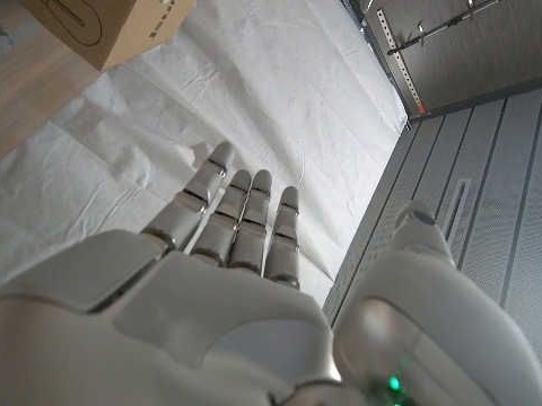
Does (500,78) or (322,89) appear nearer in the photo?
(322,89)

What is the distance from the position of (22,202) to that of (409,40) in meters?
2.39

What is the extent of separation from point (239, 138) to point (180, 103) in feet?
0.59

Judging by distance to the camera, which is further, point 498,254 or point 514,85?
point 514,85

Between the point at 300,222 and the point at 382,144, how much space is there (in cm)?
55.2

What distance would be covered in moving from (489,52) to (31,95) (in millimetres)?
2401

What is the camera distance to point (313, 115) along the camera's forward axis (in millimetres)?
851

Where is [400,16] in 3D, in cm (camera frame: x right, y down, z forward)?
(95.7, -127.0, 183.0)

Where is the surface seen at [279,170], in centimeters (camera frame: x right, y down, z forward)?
(2.9, -9.3, 79.2)

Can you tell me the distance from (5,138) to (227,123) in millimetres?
434

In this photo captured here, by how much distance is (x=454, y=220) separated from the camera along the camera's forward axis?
1450mm

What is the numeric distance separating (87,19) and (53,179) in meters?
0.39

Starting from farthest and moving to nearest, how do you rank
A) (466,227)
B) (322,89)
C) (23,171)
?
(466,227), (322,89), (23,171)

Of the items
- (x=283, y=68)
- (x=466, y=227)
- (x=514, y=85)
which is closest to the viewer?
(x=283, y=68)

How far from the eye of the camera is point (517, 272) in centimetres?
108.5

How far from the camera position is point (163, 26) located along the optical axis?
29.9cm

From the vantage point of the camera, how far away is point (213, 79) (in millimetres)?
698

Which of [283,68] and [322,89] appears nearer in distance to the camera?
[283,68]

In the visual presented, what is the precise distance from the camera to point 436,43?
1.82 meters

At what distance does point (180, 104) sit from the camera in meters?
0.62

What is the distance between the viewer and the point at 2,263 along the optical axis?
46.0cm

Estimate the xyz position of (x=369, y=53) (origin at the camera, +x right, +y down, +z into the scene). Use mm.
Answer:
(403, -559, 1008)

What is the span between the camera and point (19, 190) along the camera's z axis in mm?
478
